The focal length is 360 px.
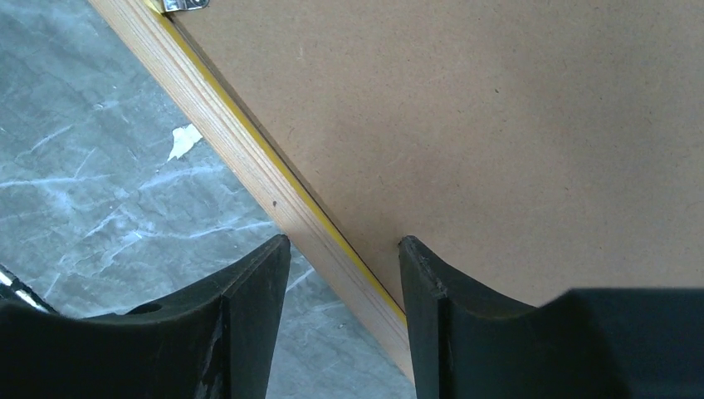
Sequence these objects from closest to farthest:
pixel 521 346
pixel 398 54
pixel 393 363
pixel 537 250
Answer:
pixel 521 346
pixel 398 54
pixel 537 250
pixel 393 363

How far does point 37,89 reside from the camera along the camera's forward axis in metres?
0.148

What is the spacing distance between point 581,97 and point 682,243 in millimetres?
81

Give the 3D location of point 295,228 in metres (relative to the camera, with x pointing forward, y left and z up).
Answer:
(0.148, 0.026, -0.012)

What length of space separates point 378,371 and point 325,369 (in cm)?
2.8

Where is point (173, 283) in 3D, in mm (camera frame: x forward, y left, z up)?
(173, 89, -41)

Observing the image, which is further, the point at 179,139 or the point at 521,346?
the point at 179,139

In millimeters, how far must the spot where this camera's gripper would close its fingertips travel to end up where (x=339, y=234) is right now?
6

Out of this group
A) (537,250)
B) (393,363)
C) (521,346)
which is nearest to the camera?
(521,346)

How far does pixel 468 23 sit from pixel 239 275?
116 millimetres

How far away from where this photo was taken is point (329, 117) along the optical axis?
5.54 inches

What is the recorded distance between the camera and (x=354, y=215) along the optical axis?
0.153 metres

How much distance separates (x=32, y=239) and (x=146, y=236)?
0.054 meters

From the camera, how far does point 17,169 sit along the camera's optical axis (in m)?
0.158

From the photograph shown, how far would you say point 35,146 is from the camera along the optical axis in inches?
6.11

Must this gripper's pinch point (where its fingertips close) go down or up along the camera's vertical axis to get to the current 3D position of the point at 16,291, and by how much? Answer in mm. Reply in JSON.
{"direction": "down", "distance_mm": 27}

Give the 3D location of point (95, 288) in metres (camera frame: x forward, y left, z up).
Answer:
(0.175, 0.129, -0.045)

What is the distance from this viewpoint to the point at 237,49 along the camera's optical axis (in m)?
0.133

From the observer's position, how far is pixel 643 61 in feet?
0.440

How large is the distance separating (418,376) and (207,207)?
4.50 inches

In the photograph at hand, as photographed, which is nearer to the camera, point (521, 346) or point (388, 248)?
point (521, 346)

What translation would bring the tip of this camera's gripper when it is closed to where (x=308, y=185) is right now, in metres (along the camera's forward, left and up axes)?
(-0.001, 0.015, 0.024)

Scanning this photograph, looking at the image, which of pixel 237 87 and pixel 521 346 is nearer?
pixel 521 346

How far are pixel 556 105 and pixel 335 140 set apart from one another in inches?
3.42

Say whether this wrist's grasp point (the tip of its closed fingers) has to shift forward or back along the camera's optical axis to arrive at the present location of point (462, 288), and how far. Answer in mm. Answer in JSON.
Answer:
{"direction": "back", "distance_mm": 61}

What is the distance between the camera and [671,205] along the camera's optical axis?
0.491 feet

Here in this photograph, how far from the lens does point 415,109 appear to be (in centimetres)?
13.9
